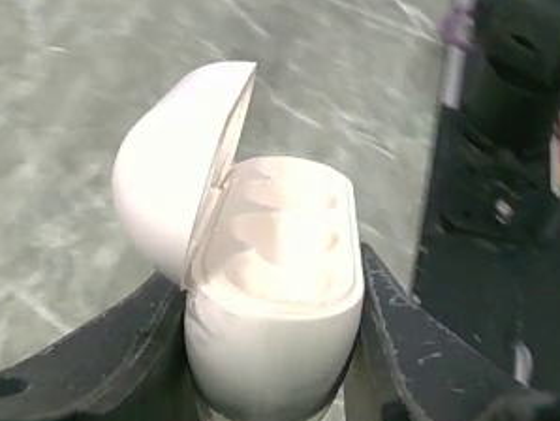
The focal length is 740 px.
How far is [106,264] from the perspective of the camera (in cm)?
42.5

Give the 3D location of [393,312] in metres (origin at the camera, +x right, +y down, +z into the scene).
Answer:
(0.016, 0.014, 0.103)

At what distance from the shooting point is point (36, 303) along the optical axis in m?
0.405

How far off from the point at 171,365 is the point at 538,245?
40.5 centimetres

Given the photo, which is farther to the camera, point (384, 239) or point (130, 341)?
point (384, 239)

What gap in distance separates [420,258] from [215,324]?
36.2cm

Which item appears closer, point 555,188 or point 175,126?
point 175,126

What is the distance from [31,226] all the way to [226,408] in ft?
1.189

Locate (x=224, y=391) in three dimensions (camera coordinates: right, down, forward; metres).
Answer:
(-0.007, 0.024, 0.099)

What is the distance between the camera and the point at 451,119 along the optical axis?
0.517 m

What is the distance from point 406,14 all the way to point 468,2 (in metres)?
0.062

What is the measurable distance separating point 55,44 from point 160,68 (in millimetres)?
81

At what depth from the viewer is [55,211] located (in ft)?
1.461

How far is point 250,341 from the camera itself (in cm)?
9.3

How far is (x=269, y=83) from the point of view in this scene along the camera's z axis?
53.5cm

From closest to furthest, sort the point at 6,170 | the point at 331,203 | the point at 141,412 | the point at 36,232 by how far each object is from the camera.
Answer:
the point at 141,412
the point at 331,203
the point at 36,232
the point at 6,170

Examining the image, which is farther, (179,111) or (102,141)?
(102,141)

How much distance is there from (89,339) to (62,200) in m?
0.372

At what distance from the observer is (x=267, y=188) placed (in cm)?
12.5

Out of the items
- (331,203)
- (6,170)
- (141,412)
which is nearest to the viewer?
(141,412)

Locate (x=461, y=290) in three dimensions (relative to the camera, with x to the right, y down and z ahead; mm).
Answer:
(107, 47, 432)

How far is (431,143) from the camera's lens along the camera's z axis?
0.511 metres

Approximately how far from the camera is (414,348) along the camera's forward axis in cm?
9.1
